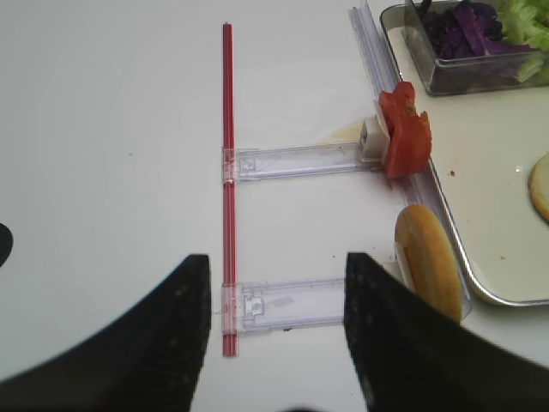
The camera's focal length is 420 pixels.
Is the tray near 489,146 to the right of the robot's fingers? yes
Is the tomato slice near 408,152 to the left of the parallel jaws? no
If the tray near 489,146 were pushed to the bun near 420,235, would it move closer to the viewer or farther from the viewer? closer
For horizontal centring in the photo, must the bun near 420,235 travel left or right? left
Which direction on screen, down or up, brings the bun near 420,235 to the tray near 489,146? up
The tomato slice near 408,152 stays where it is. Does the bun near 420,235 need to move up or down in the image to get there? up
